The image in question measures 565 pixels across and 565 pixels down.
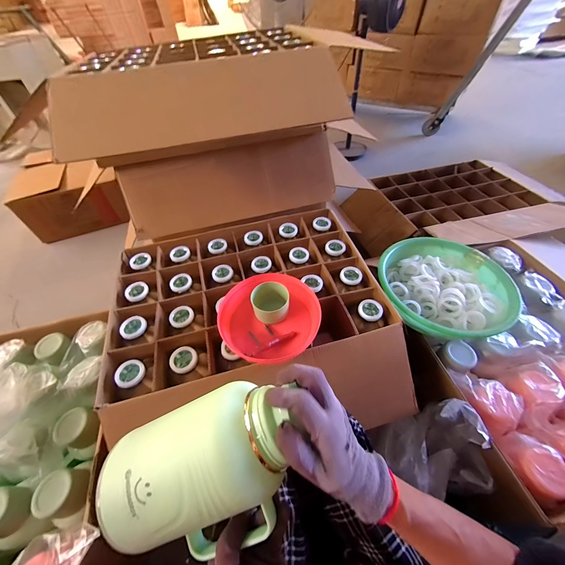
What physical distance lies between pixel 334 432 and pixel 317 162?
82.5 cm

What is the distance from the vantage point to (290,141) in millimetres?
840

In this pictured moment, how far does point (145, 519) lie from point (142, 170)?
0.85 metres

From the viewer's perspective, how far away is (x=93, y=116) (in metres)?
0.67

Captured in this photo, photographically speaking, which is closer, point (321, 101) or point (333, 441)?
point (333, 441)

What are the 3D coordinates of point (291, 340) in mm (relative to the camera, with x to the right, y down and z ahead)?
(20, 132, 583)

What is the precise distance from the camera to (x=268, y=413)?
26.2cm

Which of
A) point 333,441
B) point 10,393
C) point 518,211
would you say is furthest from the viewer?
point 518,211

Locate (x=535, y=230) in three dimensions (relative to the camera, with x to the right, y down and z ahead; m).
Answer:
(0.996, -0.205, 1.007)

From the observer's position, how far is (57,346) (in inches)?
30.44

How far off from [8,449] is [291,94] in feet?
3.72

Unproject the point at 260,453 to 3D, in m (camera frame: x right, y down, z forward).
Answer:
(-0.021, 0.167, 0.250)

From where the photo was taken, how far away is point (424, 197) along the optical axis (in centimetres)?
125.8

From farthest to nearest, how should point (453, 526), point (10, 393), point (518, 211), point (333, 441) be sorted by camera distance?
1. point (518, 211)
2. point (10, 393)
3. point (453, 526)
4. point (333, 441)

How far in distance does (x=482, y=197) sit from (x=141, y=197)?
1.50m

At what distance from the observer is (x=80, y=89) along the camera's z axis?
63.1 centimetres

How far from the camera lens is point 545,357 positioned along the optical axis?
0.68 meters

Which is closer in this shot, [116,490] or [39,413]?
[116,490]

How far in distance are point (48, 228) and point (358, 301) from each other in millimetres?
1733

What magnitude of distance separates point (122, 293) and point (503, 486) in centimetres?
101.1

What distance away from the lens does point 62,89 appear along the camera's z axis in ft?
1.99

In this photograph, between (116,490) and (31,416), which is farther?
(31,416)

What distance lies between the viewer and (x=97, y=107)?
67.1 cm
